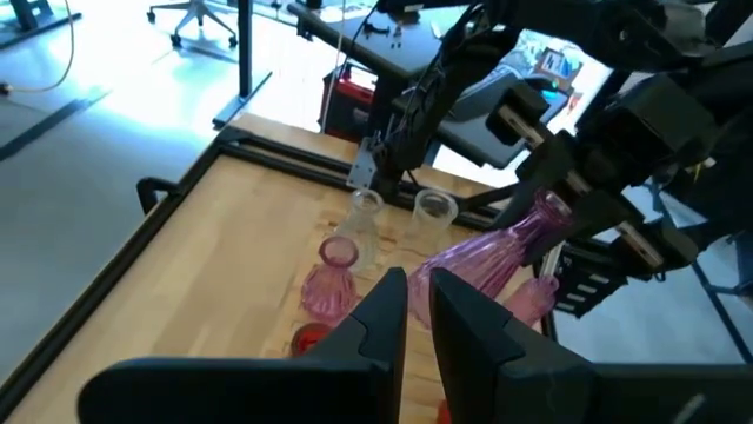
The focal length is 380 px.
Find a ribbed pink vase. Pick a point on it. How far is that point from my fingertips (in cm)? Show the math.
Where the fingertips would meet: pixel (415, 282), depth ≈ 11.0 cm
Ribbed pink vase: pixel (327, 290), depth ≈ 39.4 cm
Forward = object depth - fingertip depth = 39.4 - 11.0 = 28.4 cm
Right of the fingertips ≈ -6.4 cm
Down from the fingertips ≈ 5.8 cm
Distance = √(forward² + right² + down²) = √(28.4² + (-6.4)² + 5.8²) = 29.7 cm
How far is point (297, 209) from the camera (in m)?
0.765
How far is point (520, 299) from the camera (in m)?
0.665
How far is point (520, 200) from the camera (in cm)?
31.5
